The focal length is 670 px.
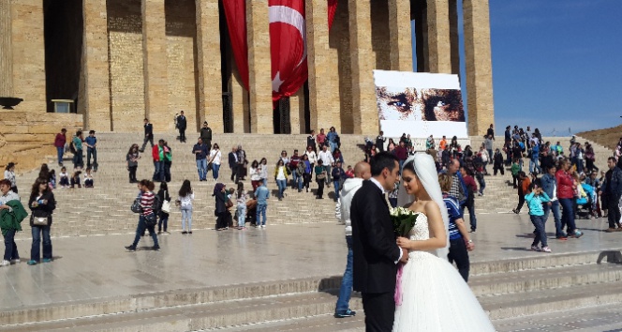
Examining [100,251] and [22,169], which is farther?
[22,169]

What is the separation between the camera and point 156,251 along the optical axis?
10617 mm

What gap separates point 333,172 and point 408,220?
14.7 m

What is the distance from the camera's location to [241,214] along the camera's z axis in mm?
15227

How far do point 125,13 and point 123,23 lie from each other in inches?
19.5

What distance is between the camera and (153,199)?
11.2 meters

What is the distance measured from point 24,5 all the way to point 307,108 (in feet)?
45.1

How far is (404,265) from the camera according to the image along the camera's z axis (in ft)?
12.9

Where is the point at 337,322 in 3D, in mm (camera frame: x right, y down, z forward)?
(239, 1397, 5969)

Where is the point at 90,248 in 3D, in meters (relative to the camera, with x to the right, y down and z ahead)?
(-3.85, 1.43, 11.62)

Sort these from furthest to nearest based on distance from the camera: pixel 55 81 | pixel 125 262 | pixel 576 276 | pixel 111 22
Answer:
pixel 55 81
pixel 111 22
pixel 125 262
pixel 576 276

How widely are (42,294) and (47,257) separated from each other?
3.28 m

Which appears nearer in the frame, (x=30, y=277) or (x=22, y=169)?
(x=30, y=277)

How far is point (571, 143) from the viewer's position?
24.8m

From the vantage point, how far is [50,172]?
1561cm

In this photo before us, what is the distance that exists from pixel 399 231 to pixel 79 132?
16.8 meters

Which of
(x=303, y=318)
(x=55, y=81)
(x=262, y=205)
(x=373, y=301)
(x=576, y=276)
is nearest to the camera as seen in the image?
(x=373, y=301)

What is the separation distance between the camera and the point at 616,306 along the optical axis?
681cm

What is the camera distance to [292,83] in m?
29.6

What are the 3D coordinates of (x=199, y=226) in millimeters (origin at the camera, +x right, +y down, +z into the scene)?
(-2616, 1412, 15570)

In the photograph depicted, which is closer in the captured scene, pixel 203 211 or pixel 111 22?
pixel 203 211

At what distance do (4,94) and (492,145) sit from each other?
59.3 ft

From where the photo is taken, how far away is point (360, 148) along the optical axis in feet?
85.4
